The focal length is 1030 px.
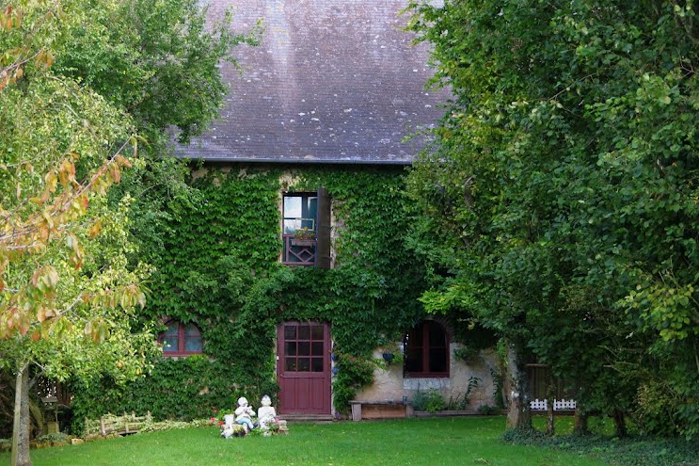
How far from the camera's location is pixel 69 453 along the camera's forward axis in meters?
18.0

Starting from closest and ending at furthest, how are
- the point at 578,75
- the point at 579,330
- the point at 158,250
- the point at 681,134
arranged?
the point at 681,134 → the point at 578,75 → the point at 579,330 → the point at 158,250

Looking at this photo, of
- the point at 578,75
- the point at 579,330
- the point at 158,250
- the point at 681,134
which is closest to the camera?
the point at 681,134

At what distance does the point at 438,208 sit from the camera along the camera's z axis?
63.8ft

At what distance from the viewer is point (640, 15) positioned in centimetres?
1279

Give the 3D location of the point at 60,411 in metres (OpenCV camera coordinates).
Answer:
(-6.18, 3.83, 21.85)

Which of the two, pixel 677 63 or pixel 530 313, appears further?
pixel 530 313

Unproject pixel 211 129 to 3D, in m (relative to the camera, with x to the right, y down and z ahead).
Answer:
(-3.16, -2.37, 23.49)

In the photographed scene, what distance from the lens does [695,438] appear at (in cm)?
1512

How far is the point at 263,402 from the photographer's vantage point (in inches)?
801

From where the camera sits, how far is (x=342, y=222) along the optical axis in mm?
23688

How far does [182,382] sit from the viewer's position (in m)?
22.5

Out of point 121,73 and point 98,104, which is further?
point 121,73

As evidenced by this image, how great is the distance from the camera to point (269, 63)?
2573cm

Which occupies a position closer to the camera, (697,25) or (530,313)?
(697,25)

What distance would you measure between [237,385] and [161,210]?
4220mm

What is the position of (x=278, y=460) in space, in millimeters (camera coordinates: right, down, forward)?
(-1071, 3453, 15623)

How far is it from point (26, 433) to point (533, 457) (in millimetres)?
7757

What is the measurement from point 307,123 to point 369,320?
4.78 metres

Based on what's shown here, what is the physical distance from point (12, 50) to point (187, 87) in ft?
45.5

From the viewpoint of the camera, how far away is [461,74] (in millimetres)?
17675

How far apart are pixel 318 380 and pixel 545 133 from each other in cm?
1152

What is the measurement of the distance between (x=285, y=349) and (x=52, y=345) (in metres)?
11.9
